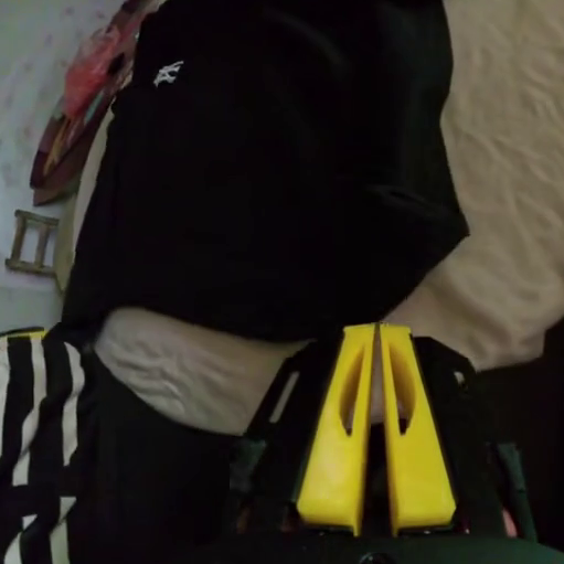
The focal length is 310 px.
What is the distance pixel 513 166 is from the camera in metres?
0.17

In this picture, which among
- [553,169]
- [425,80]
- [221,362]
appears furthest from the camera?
[221,362]

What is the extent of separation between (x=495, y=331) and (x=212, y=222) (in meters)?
0.28

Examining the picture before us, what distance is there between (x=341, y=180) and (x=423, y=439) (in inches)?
8.89

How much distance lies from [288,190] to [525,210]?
0.20 metres

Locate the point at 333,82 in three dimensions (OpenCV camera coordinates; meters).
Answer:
(0.038, -0.196, 0.272)

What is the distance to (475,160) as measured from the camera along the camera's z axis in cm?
18.8

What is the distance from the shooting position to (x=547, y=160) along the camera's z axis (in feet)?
0.51

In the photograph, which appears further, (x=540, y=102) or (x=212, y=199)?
(x=212, y=199)

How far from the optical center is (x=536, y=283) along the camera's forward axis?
0.15m

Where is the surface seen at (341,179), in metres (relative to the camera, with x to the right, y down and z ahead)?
(0.046, -0.086, 0.251)

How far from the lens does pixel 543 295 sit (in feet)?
0.48

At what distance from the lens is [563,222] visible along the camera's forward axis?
14.4 cm

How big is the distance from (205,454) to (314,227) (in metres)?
0.26

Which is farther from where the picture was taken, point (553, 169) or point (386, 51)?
point (386, 51)

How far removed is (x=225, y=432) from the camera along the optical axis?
0.952 feet

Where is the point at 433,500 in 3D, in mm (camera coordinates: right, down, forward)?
(29, 45, 48)

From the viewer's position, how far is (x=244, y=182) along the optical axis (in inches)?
12.35

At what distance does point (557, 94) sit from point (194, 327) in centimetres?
39.9

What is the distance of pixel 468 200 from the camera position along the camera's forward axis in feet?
0.61

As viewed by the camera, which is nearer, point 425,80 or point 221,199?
point 425,80

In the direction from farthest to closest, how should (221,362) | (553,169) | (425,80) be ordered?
(221,362) > (425,80) > (553,169)

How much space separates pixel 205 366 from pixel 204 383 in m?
0.02
